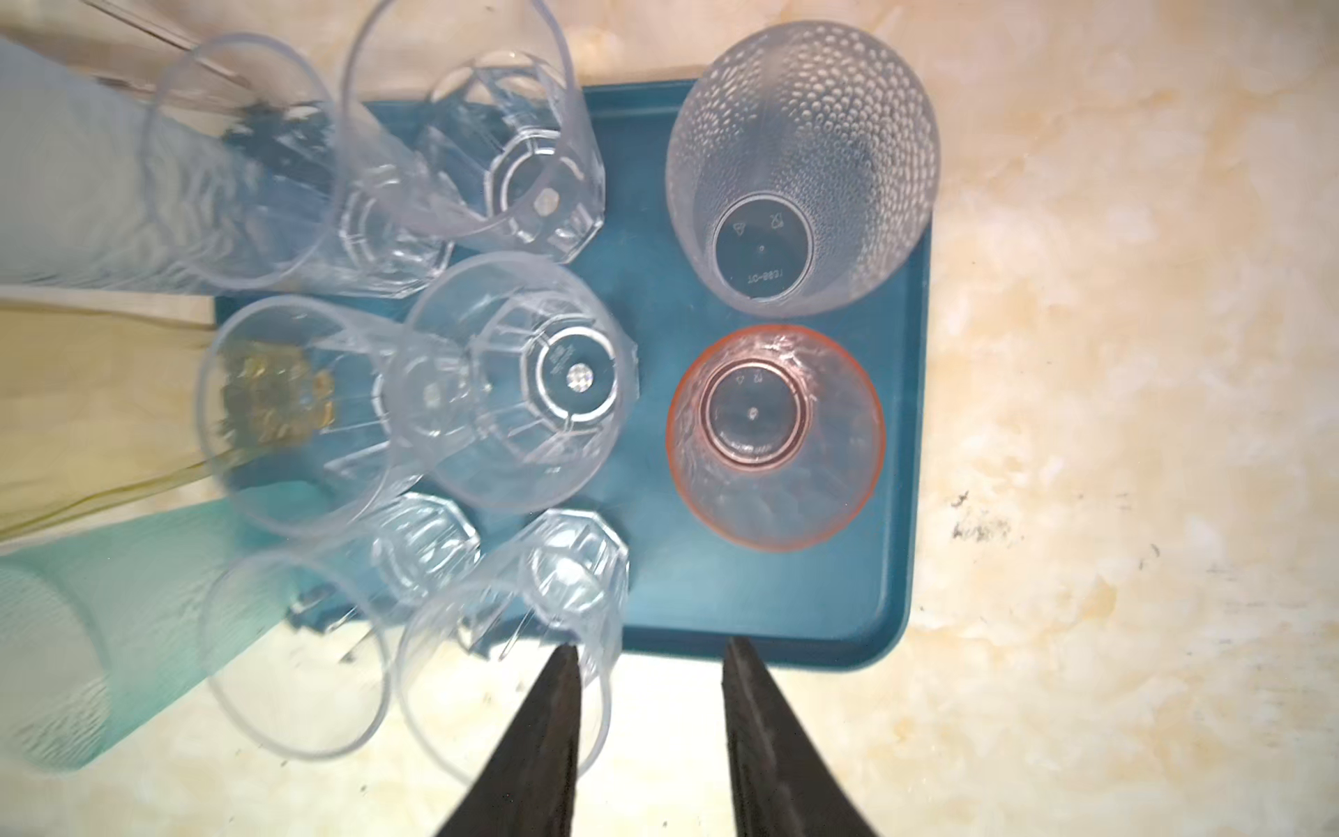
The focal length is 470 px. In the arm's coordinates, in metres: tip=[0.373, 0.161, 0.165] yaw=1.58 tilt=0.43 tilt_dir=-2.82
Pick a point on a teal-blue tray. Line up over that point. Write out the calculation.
Teal-blue tray: pixel (761, 602)
Where the gripper would land: (696, 490)
Gap right in the image ≈ 0.035 m
Gap up in the image ≈ -0.055 m
Image right, in the arm's axes = (cos(yaw), sin(yaw)) = (cos(1.58), sin(1.58)) = (-0.009, 1.000)
Image up, in the arm's axes = (-sin(yaw), cos(yaw)) = (-1.000, -0.009)
Move = gap right * image right + gap up * image up = 0.035 * (-0.009, 1.000) + (-0.055) * (-1.000, -0.009) = (0.055, 0.035) m
Goal = tip + move = (0.373, 0.161) + (0.055, 0.035) = (0.428, 0.196) m
Distance to move = sqrt(0.055^2 + 0.035^2) = 0.065 m
Already lined up (within 0.02 m)? 0.065 >= 0.02, so no
